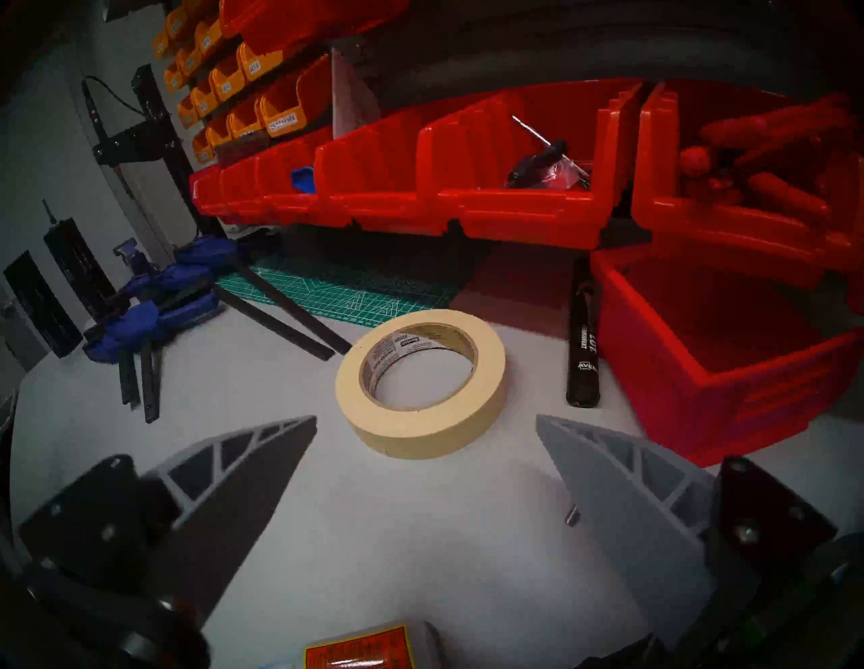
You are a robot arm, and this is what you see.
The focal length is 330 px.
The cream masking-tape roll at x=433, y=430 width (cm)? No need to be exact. The cream masking-tape roll at x=433, y=430: about 11 cm.
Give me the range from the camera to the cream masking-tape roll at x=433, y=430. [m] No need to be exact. It's 0.18 m away.
